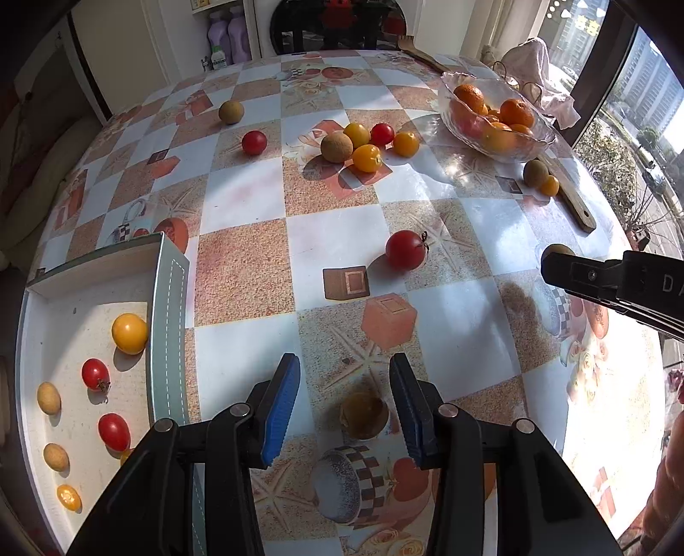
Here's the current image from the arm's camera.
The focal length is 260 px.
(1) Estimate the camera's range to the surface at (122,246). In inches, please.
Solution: 4.8 inches.
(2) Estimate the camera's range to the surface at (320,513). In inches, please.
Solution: 4.1 inches.
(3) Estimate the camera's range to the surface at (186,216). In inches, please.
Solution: 6.7 inches.
